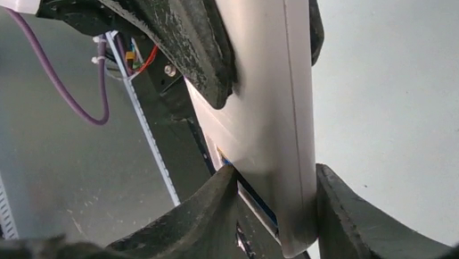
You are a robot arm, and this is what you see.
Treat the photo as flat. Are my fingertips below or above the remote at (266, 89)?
Below.

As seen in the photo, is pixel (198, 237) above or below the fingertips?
Below.

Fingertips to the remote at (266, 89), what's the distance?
7.3 centimeters.

